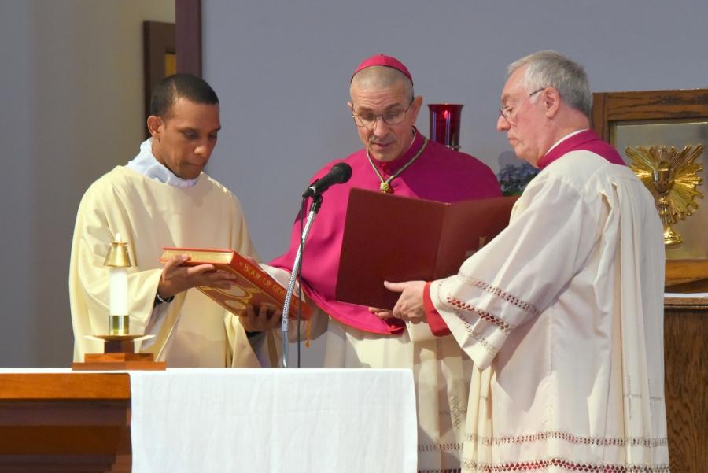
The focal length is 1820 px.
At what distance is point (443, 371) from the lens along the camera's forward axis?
7156mm

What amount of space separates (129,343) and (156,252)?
7.21ft

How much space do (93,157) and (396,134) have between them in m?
5.31

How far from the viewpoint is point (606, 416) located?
226 inches

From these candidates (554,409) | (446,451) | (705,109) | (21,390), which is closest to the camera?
(21,390)

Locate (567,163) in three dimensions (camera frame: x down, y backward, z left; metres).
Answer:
(-0.24, -6.02, -0.71)

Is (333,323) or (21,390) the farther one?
(333,323)

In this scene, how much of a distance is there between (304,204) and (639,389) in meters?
1.25

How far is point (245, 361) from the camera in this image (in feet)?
23.9

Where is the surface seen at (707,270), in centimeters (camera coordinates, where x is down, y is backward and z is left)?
(18, -943, -183)

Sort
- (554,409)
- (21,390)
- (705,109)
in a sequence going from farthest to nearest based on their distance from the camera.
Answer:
(705,109) > (554,409) > (21,390)

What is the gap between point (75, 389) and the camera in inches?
183

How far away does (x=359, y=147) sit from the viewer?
35.4 ft

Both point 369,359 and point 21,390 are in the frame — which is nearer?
point 21,390

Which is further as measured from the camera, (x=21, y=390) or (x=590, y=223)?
(x=590, y=223)

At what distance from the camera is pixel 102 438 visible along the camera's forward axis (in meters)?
5.05

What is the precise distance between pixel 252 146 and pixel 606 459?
5533 millimetres

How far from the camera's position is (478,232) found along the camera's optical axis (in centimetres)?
640

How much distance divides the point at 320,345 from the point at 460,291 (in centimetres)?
473

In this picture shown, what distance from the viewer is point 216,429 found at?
4.89 m

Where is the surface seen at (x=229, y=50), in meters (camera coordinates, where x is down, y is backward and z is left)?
(-1.12, -10.93, 0.75)

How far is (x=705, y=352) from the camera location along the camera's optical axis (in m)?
8.53

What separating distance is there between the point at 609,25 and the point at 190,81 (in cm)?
337
